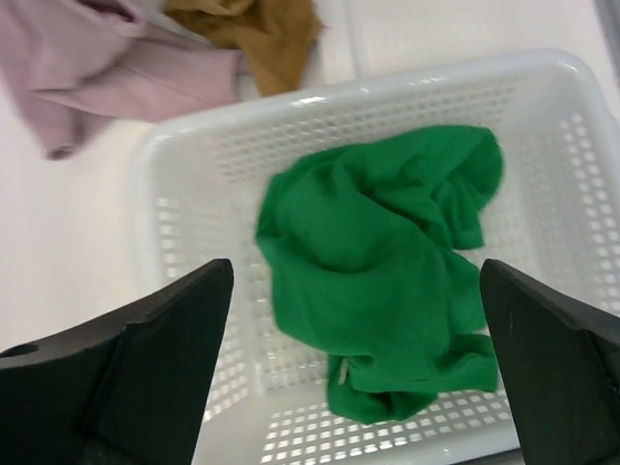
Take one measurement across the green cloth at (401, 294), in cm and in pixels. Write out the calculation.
True size ≈ 19.8 cm
Endpoints: (367, 144), (426, 405)
Size in the image = √((426 − 367)² + (405 − 144)²) = 268 px
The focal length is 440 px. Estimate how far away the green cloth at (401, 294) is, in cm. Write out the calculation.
Distance = focal length × true size ÷ size in the image = 440 × 19.8 ÷ 268 = 32.5 cm
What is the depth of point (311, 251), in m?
0.307
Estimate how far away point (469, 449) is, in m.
0.284
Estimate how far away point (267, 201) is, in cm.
37.1
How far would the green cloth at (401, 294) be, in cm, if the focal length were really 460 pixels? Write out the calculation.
Distance = focal length × true size ÷ size in the image = 460 × 19.8 ÷ 268 = 34.0 cm
